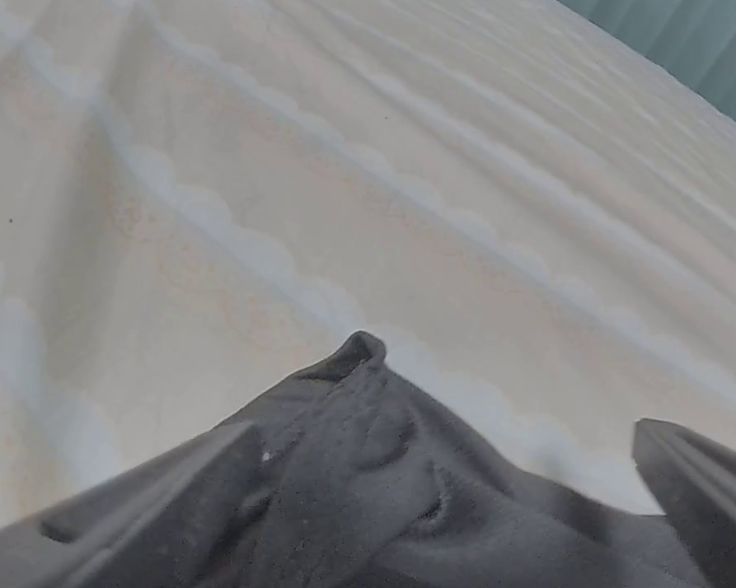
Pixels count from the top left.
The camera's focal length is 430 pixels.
Depth estimate for pixel (304, 185), please.
Pixel (304, 185) sits about 6.7 in away.
Measure how far pixel (637, 248) and pixel (304, 185) are from each other.
Approximately 7.5 in.
How far is pixel (285, 254) away from pixel (67, 170)?
It comes to 3.4 in.
camera to pixel (685, 123) distance pls
Pixel (685, 123) sits about 18.3 in away.
Estimate the camera's range to pixel (285, 254).
Approximately 5.8 in.
